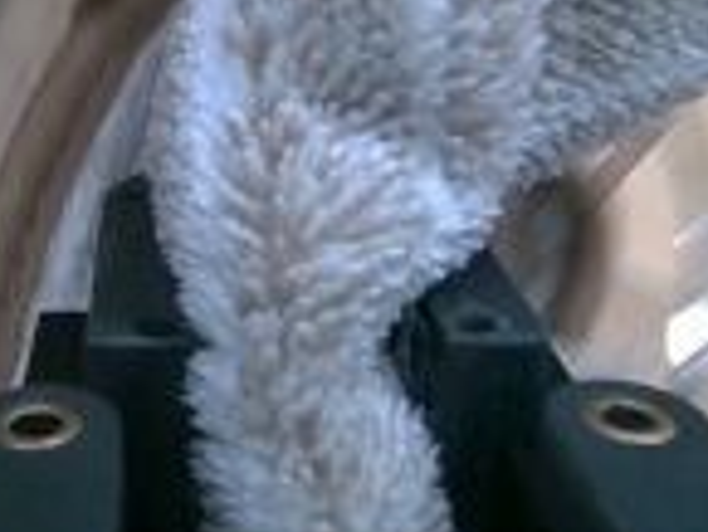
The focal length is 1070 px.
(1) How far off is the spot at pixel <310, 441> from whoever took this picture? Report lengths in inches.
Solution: 3.1
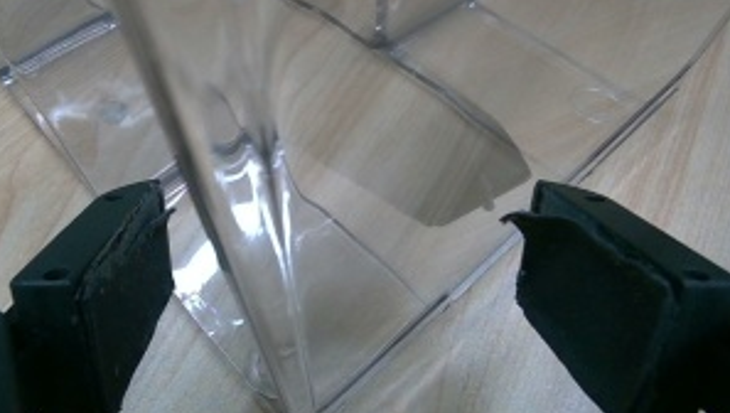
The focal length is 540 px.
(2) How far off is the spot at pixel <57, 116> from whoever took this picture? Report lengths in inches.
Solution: 6.6
